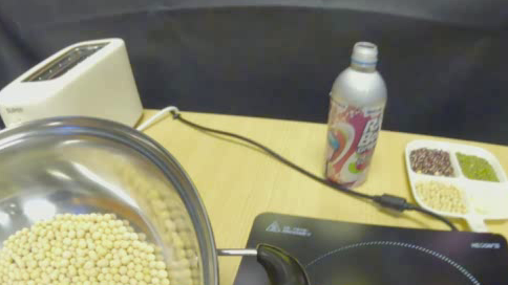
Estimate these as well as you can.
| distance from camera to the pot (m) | 0.209 |
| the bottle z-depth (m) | 0.365 |
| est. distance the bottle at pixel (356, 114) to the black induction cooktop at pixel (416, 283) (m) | 0.214 |
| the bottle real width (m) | 0.064 |
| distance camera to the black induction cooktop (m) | 0.255 |
